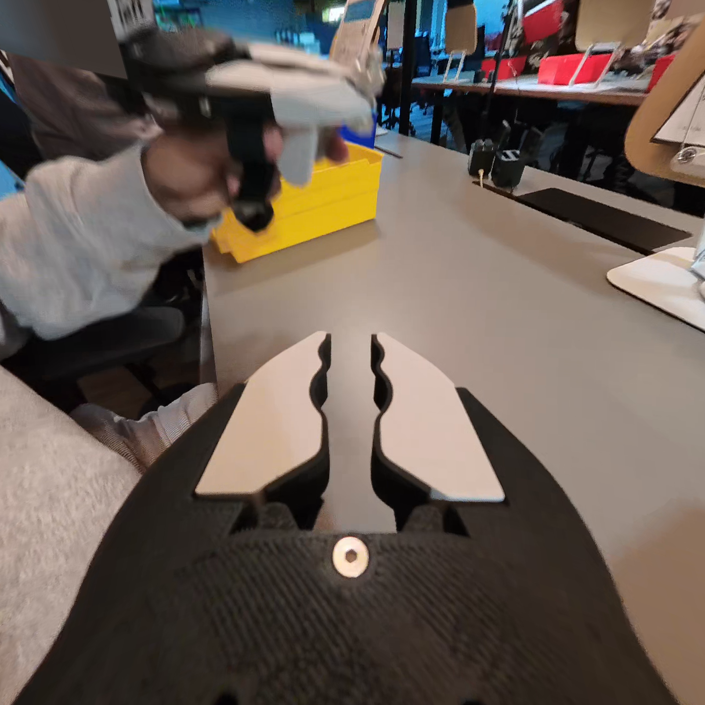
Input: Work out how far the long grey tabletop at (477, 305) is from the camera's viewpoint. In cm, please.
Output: 36.2
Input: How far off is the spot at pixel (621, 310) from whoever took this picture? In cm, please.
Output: 33.8
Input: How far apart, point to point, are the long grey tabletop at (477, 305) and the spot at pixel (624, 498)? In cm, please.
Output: 22.7
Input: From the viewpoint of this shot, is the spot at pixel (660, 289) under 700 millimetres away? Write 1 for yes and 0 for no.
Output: 1
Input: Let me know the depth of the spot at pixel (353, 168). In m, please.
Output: 0.461
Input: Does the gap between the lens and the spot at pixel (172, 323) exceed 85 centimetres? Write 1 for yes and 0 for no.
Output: 0
